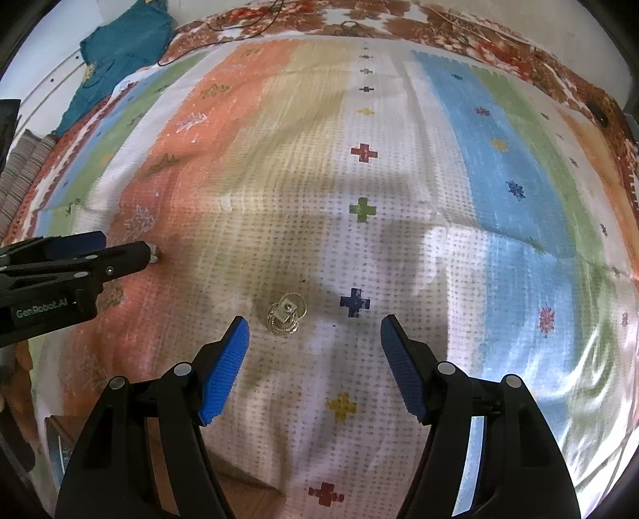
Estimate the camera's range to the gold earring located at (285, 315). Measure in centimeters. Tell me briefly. Close to 12.9 cm.
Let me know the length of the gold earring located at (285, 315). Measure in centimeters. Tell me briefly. Around 2.6 cm, longest side.
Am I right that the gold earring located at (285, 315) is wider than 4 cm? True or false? False.
